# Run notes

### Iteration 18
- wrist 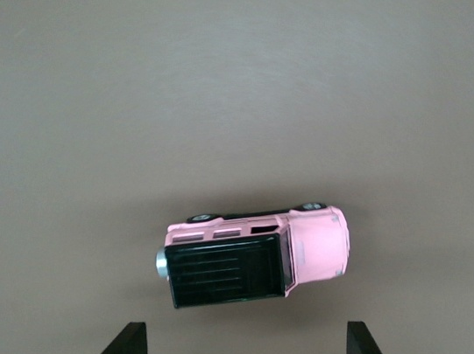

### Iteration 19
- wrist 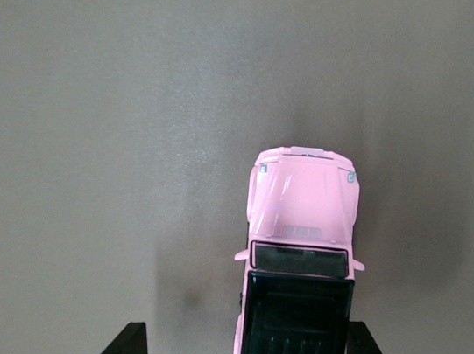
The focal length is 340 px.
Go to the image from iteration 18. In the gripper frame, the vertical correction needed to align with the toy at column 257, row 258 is 24 mm up.
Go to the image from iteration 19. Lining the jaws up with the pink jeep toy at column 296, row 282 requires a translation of 21 mm right and 32 mm up.
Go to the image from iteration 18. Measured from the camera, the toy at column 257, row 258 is 203 mm away.
